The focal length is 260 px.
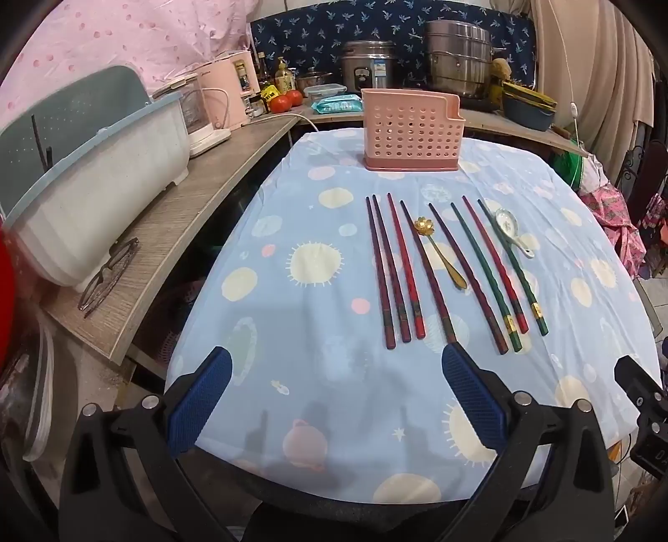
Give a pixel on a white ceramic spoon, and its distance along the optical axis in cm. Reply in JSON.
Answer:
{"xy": [511, 231], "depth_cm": 30.1}

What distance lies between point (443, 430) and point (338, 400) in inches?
3.47

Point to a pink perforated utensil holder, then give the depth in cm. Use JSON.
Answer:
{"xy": [411, 131], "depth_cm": 37.8}

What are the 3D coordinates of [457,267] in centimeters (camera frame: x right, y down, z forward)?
(14.0, -0.3, 27.0)

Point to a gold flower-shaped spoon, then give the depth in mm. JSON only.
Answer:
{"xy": [442, 254], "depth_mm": 286}

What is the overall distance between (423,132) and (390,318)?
0.330 m

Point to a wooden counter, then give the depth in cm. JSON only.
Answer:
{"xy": [167, 233], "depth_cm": 29.7}

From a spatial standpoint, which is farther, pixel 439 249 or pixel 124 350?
pixel 439 249

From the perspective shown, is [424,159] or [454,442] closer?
[454,442]

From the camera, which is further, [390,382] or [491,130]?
[491,130]

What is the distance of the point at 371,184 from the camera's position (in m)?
0.396

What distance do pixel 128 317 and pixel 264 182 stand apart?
1.090ft

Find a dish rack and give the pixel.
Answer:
[104,196]

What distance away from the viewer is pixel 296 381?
0.201 metres

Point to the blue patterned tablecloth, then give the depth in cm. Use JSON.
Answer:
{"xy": [292, 375], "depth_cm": 20.5}

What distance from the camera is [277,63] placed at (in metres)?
0.870

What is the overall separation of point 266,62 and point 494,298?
1.284 metres

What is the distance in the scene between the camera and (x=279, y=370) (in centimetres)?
20.9

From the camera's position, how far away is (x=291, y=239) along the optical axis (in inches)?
12.75

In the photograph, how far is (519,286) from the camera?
24.1 centimetres

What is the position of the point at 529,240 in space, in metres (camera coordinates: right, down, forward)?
(0.276, -0.042, 0.286)

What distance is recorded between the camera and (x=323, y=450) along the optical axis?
0.157 metres

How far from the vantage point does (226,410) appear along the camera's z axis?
183 millimetres
